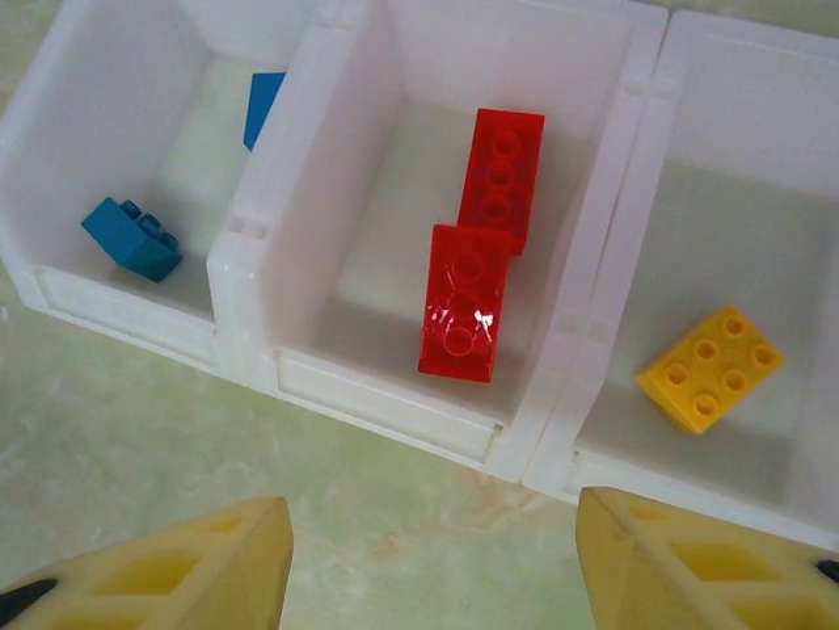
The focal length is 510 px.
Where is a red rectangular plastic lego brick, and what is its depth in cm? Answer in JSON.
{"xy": [500, 184], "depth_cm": 23.5}
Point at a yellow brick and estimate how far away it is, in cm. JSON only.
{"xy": [724, 360], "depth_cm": 20.9}
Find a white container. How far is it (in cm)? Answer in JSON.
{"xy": [319, 259], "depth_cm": 22.5}
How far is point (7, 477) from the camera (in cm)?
25.5
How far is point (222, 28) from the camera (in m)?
0.267
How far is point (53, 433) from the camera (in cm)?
25.8
